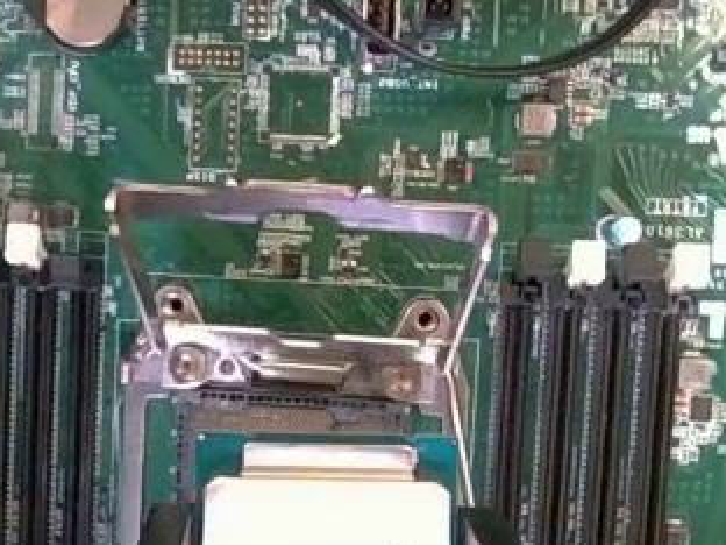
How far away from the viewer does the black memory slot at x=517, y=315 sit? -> ~198 millimetres
